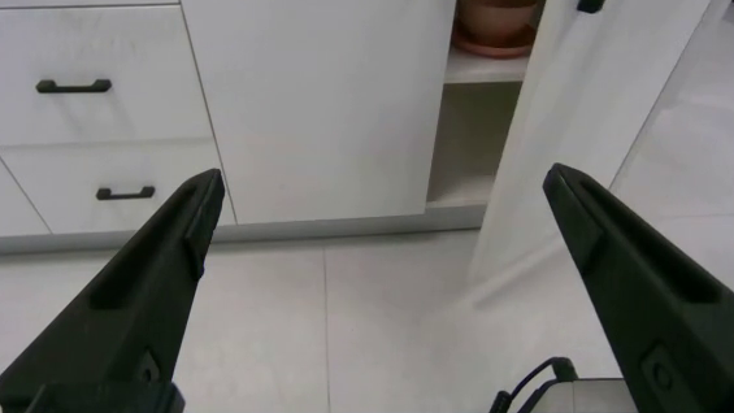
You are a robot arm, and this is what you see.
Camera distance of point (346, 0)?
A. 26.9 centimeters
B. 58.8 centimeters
B
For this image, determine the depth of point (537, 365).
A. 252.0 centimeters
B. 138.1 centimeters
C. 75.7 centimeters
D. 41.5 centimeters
C
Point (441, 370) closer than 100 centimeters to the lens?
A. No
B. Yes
B
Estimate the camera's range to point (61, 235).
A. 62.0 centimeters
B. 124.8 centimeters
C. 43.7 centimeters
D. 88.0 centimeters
D
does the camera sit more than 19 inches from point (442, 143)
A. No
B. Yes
B
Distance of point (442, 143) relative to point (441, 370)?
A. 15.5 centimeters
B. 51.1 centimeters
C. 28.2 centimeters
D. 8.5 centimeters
B
